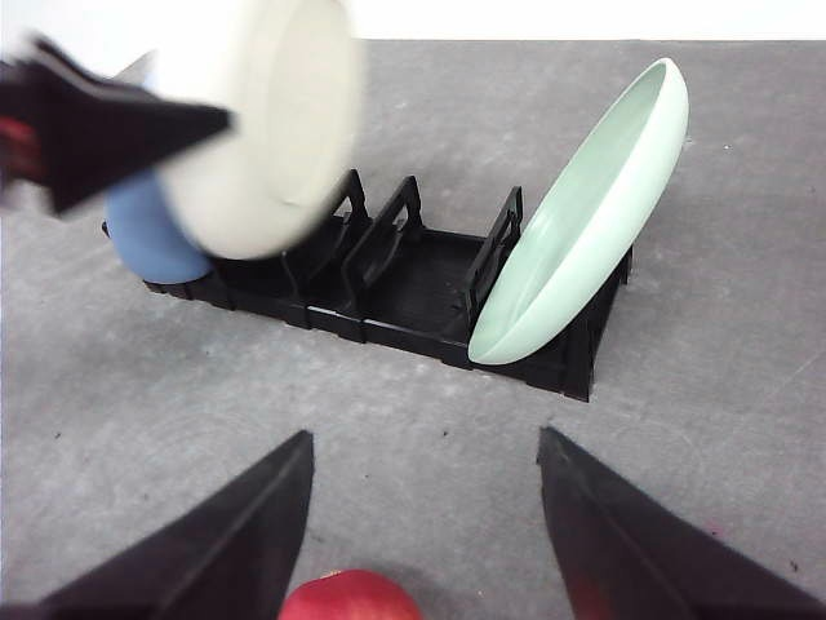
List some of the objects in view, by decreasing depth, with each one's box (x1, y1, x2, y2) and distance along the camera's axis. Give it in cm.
black dish rack: [146, 170, 631, 402]; 46.4 cm
light green plate: [468, 58, 688, 364]; 25.5 cm

